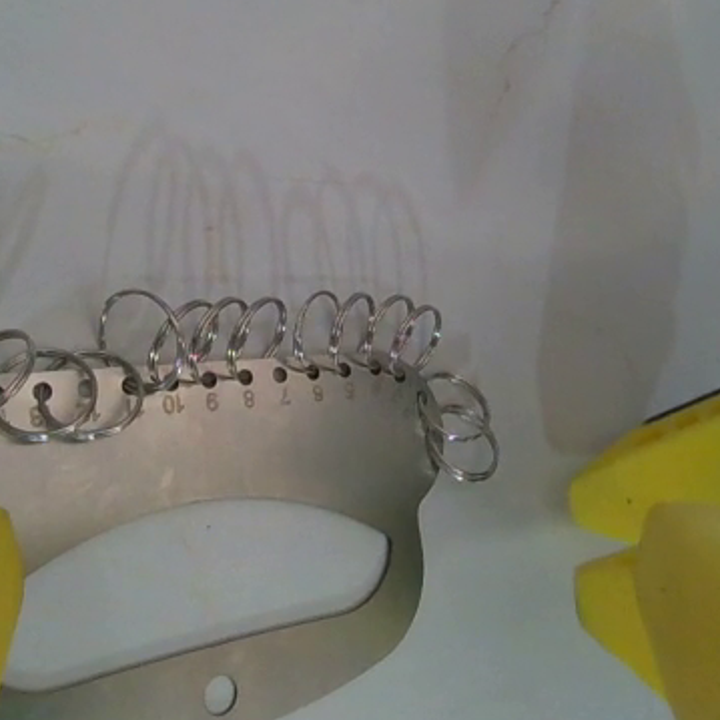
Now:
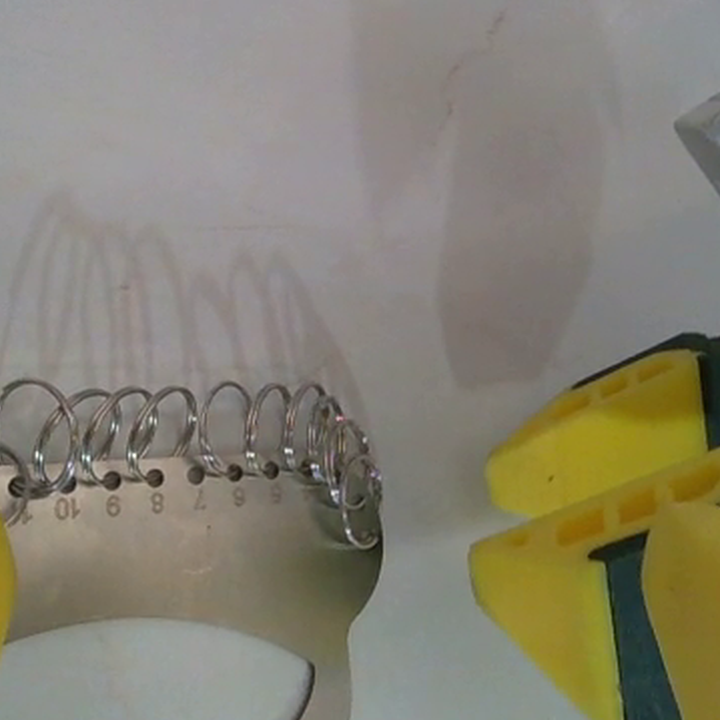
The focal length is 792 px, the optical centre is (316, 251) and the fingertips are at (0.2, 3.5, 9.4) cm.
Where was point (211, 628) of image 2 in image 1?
[300, 506]
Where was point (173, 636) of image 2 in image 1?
[268, 513]
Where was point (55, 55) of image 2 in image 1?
[156, 5]
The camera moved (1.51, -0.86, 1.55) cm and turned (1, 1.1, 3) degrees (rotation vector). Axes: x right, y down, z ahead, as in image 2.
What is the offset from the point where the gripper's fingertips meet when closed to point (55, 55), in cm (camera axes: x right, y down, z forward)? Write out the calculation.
Same point in image 1: (156, 5)
Lens distortion: small
Corrected for the turn = (156, 5) rotated by (-1, -1.1, -3) degrees = (129, 28)
Disparity in x = 129 − 55 = 74 px
Pixels from centre = 129 − 316 = -187 px
Depth = (focal length × move right − pixels from centre × move ahead) / disparity = (792 × 1.51 − (-187) × 1.55) / 74 = (1195.92 − (-289.85)) / 74 = 1485.77 / 74 = 20.1 cm
Right of the camera = (x − centre x) × depth / focal length = (55 − 316) × 20.1 / 792 = -6.6 cm
Down from the camera = (y − centre y) × depth / focal length = (55 − 251) × 20.1 / 792 = -5.0 cm
Offset = (right, down, depth) − fingertips = (-6.6, -5.0, 20.1) − (0.2, 3.5, 9.4) = (-6.8, -8.5, 10.7) cm
Between the fingers? no
